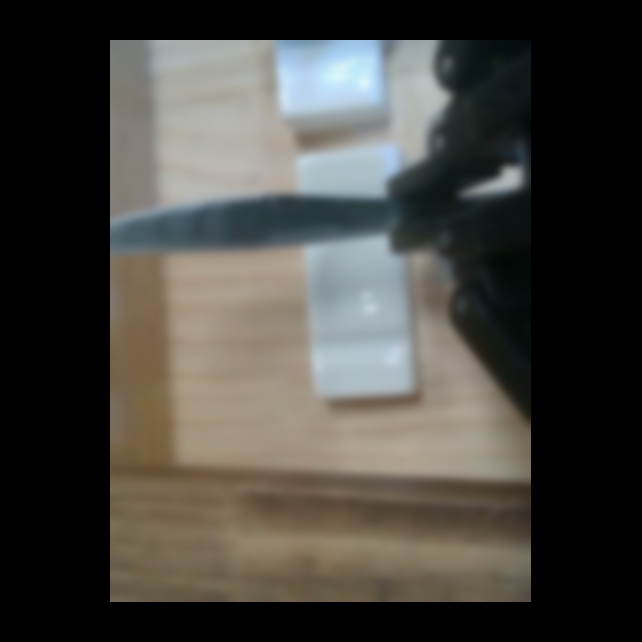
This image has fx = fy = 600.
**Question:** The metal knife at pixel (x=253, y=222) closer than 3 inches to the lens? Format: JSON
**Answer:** {"answer": false}

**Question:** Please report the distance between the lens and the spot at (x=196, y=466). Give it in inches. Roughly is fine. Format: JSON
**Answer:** {"answer_in": 7}

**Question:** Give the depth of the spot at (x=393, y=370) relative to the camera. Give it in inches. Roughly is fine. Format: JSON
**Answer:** {"answer_in": 10}

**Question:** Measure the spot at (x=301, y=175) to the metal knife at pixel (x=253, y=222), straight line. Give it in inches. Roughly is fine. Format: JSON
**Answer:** {"answer_in": 4}

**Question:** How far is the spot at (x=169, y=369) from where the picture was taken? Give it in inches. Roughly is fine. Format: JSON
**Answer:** {"answer_in": 11}

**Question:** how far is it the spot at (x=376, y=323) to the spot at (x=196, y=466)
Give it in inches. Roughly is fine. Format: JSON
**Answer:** {"answer_in": 4}

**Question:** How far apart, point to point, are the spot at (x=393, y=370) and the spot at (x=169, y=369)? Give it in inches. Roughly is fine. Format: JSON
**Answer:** {"answer_in": 4}

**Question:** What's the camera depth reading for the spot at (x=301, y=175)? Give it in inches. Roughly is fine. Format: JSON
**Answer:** {"answer_in": 10}

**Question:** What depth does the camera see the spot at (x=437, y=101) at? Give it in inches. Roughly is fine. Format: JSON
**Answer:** {"answer_in": 10}

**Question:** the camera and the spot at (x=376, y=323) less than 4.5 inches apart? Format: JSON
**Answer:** {"answer": false}

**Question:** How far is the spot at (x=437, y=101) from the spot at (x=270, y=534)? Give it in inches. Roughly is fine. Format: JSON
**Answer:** {"answer_in": 7}

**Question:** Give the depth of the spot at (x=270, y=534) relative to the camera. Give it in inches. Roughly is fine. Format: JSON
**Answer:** {"answer_in": 7}

